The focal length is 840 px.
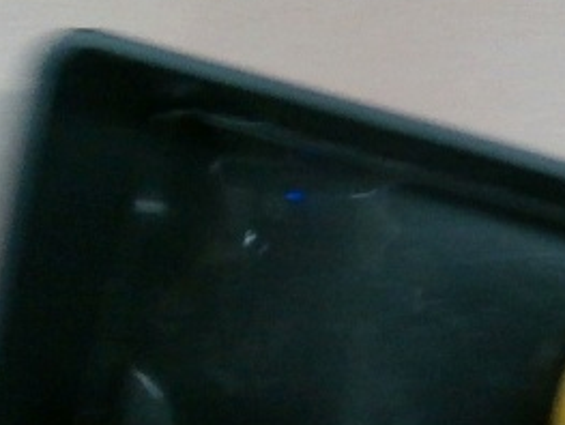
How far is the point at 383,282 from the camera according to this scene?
29.2cm

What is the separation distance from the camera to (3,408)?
219 millimetres

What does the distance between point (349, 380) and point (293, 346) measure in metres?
0.024

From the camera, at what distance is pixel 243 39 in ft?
0.951

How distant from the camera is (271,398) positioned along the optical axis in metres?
0.296

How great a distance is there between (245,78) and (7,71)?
5.20 inches

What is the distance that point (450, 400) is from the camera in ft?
0.961

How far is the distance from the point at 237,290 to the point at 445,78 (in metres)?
0.103

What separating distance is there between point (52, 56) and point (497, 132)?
0.511ft

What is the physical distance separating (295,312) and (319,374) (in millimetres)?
24

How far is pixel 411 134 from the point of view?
195 millimetres

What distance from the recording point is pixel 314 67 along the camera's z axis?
0.948ft

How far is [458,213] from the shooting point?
0.289m

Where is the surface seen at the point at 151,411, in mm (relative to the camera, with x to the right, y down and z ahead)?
(-46, 71, 299)

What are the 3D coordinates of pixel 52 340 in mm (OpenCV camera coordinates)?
(-66, 37, 249)

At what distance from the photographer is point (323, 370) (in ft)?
0.967

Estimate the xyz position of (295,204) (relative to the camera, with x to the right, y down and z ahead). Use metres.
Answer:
(0.005, -0.002, 0.292)
